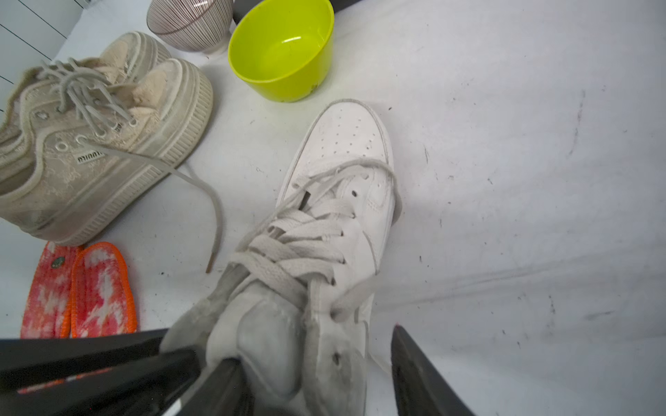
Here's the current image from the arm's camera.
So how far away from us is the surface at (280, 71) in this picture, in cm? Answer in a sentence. Along the camera's viewing axis, the surface at (280, 71) is 28.4 centimeters out.
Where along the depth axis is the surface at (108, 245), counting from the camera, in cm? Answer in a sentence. Measured from the camera, the surface at (108, 245) is 26.5 centimeters away.
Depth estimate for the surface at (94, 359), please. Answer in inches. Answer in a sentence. The range from the camera to the surface at (94, 359) is 3.4 inches.
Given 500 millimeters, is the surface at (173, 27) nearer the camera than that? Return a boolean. true
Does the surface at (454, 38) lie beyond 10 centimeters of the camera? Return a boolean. true
